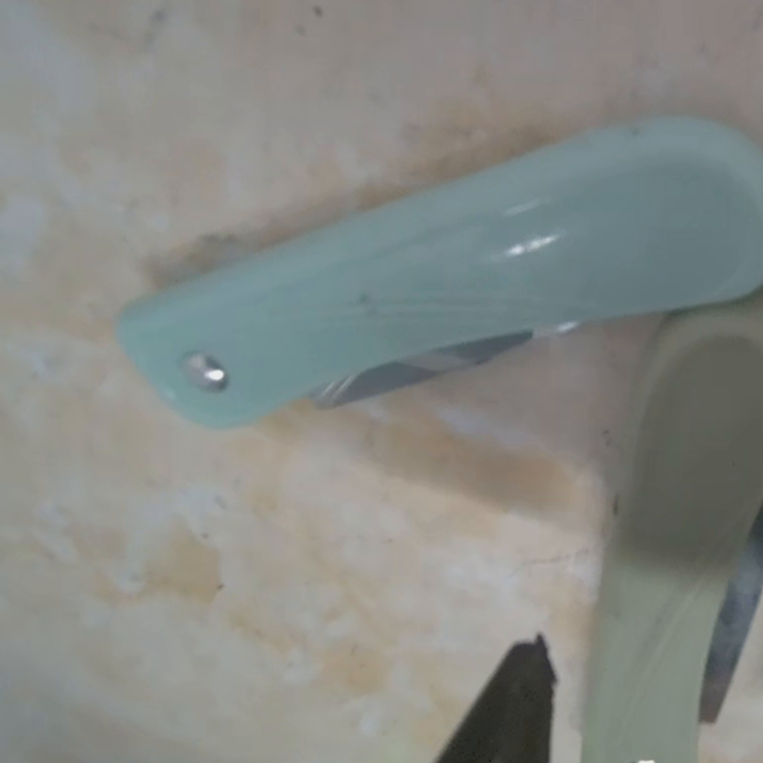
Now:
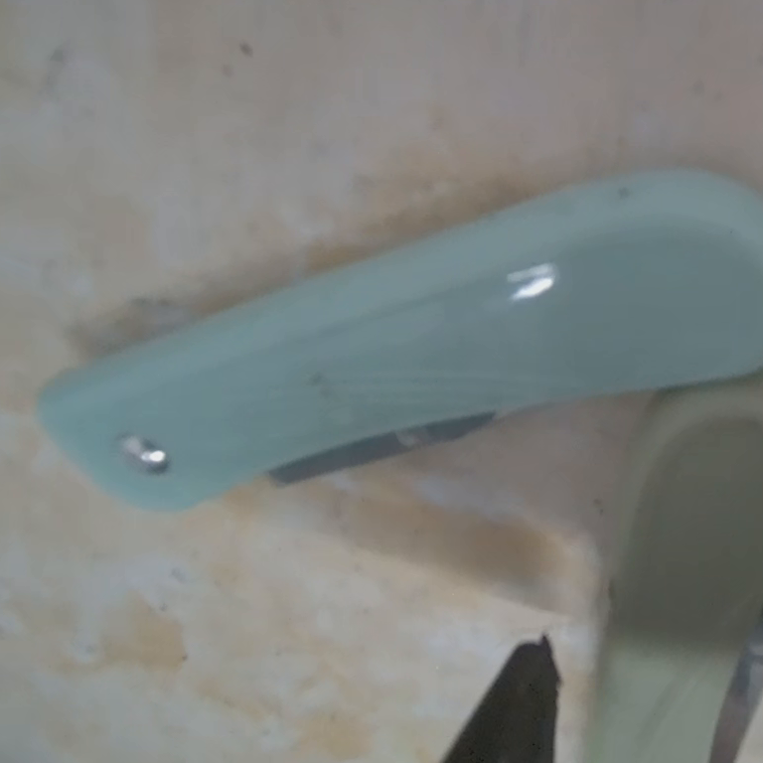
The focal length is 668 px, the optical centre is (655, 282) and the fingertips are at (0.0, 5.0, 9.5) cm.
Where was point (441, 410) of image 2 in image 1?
[476, 329]
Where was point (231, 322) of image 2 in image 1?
[292, 249]
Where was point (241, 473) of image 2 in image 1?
[293, 389]
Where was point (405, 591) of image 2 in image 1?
[428, 520]
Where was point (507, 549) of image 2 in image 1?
[522, 478]
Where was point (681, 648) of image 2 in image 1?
[677, 567]
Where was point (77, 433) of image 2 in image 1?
[149, 351]
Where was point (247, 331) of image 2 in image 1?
[306, 256]
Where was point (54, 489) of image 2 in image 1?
[116, 416]
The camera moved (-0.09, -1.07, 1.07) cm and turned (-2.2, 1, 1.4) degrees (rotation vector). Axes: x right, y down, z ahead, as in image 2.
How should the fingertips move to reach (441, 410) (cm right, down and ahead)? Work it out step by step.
Same point in image 1: (476, 329)
Lens distortion: small
With the camera's turn undone = (476, 329) rotated by (2.2, -1, -1.4) degrees = (465, 308)
Disparity in y = 308 - 410 = -102 px
Pixels from centre = 308 - 282 = 26 px
Depth = (focal length * move down - pixels from centre * move ahead) / disparity = (668 * (-1.07) - 26 * 1.07) / (-102) = (-714.76 - 27.82) / (-102) = -742.58 / (-102) = 7.3 cm
Right of the camera = (x - centre x) * depth / focal length = (441 - 655) * 7.3 / 668 = -2.3 cm
Down from the camera = (y - centre y) * depth / focal length = (410 - 282) * 7.3 / 668 = 1.4 cm
Offset = (right, down, depth) - fingertips = (-2.3, 1.4, 7.3) - (0.0, 5.0, 9.5) = (-2.3, -3.6, -2.2) cm
Between the fingers? no
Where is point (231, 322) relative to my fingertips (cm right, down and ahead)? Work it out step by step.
Same point in image 1: (292, 249)
Lens distortion: small
With the camera's turn undone = (292, 249) rotated by (2.2, -1, -1.4) degrees = (275, 232)
Disparity in y = 232 - 322 = -90 px
Pixels from centre = 232 - 282 = -50 px
Depth = (focal length * move down - pixels from centre * move ahead) / disparity = (668 * (-1.07) - (-50) * 1.07) / (-90) = (-714.76 - (-53.5)) / (-90) = -661.26 / (-90) = 7.3 cm
Right of the camera = (x - centre x) * depth / focal length = (231 - 655) * 7.3 / 668 = -4.6 cm
Down from the camera = (y - centre y) * depth / focal length = (322 - 282) * 7.3 / 668 = 0.4 cm
Offset = (right, down, depth) - fingertips = (-4.6, 0.4, 7.3) - (0.0, 5.0, 9.5) = (-4.6, -4.6, -2.2) cm
Between the fingers? no
